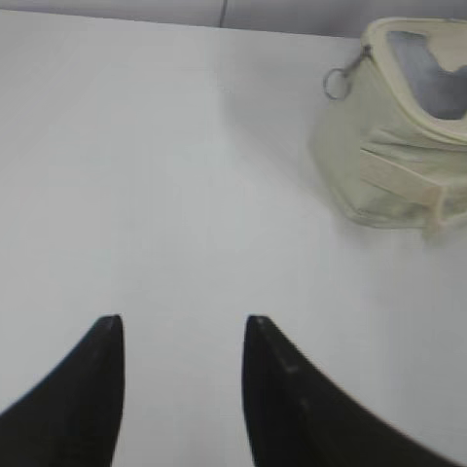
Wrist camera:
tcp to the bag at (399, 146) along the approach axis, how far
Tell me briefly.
26.6 cm.
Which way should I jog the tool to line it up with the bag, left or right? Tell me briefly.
Right, I think.
